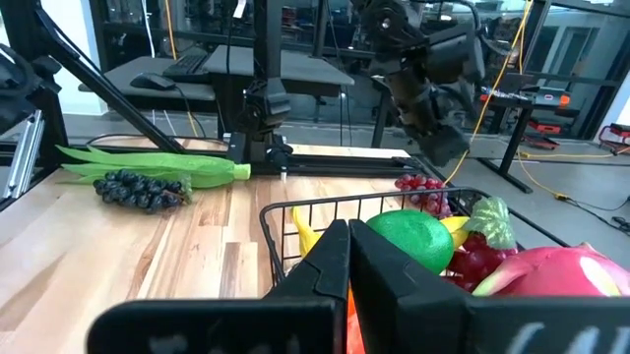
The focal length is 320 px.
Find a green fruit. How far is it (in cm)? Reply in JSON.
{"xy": [416, 232], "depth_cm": 25.8}
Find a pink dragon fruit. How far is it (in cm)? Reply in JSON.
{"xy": [547, 270], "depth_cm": 23.5}
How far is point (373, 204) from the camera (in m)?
0.586
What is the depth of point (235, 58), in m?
1.059
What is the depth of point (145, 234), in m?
0.436
